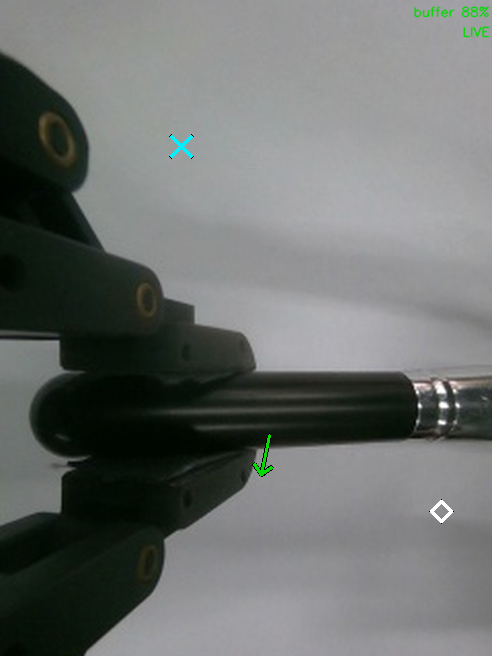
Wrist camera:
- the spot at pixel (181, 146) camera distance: 15 cm
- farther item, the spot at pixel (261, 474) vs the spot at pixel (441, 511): the spot at pixel (441, 511)
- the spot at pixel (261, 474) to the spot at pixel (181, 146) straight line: 12 cm
